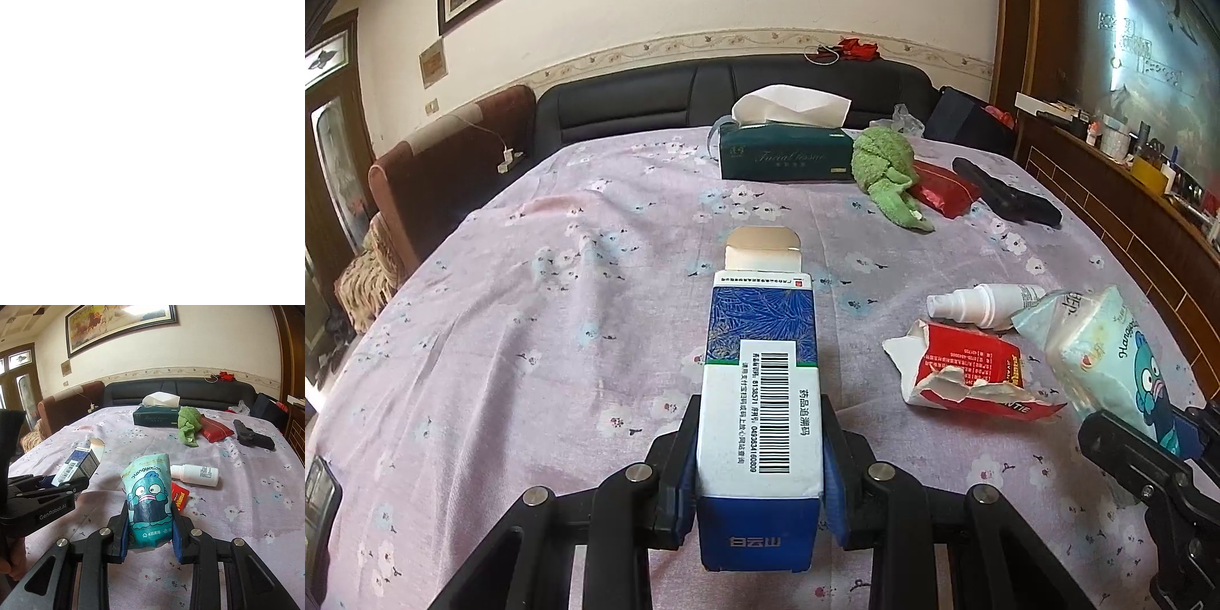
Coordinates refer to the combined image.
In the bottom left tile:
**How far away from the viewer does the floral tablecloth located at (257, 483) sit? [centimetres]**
20.9 centimetres

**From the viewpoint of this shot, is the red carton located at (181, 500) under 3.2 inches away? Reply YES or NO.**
NO

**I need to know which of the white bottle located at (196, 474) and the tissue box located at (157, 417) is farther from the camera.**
The tissue box

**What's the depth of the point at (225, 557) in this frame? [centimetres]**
5.9 centimetres

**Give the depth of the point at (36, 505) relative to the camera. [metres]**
0.086 metres

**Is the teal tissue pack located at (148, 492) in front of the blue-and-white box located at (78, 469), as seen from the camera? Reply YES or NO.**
YES

